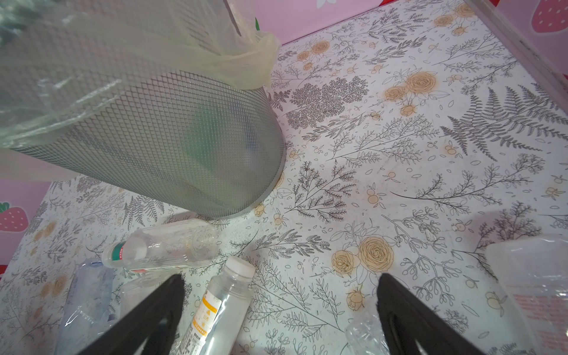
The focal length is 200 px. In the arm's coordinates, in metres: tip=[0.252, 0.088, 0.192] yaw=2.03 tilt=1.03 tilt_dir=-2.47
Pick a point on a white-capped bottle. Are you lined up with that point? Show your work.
White-capped bottle: pixel (216, 324)
Going straight down, the gripper lands at: (331, 295)
Error right in the image ≈ -0.127 m
Error up in the image ≈ -0.030 m
Image right, in the arm's axes = (cos(yaw), sin(yaw)) = (cos(2.03), sin(2.03)) = (-0.443, 0.896)
Image up, in the arm's axes = (-sin(yaw), cos(yaw)) = (-0.896, -0.443)
Move = error right × image right + error up × image up = -0.127 × (-0.443, 0.896) + (-0.030) × (-0.896, -0.443) = (0.083, -0.101) m
Target = tip + move = (0.252, 0.088) + (0.083, -0.101) = (0.335, -0.013) m
Length of the move = √(0.083² + (-0.101)²) = 0.131 m
Lined up (within 0.02 m)? 0.131 ≥ 0.02, so no
